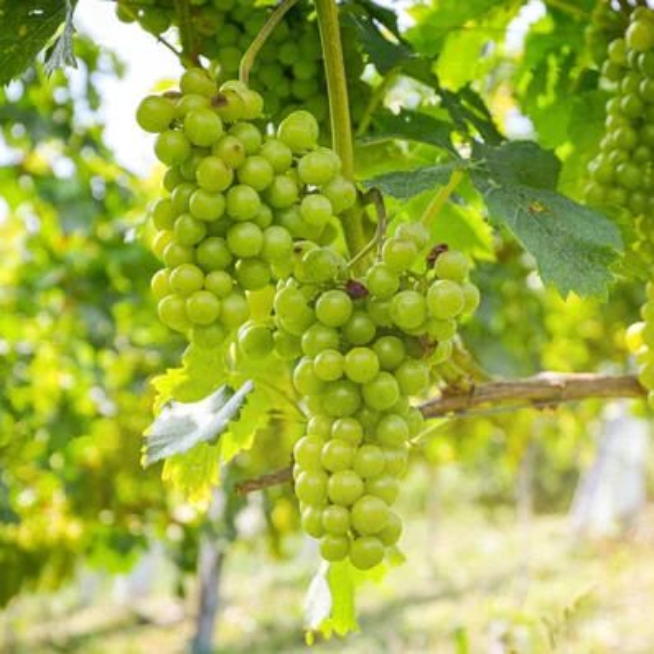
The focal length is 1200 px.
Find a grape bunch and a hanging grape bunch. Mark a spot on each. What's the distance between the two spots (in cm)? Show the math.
Grape bunch: pixel (368, 384), depth ~ 52.2 cm
Hanging grape bunch: pixel (300, 297), depth ~ 52.8 cm
Difference across the image ~ 4.9 cm
Depth difference = 52.8 - 52.2 = 0.6 cm
Total distance = sqrt(difference across the image**2 + depth difference**2) = sqrt(4.9**2 + 0.6**2) = 4.9 cm
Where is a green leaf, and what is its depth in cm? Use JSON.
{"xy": [557, 236], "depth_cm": 57.0}
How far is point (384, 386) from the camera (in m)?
0.52
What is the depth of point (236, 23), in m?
0.66
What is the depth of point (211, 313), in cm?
50.3
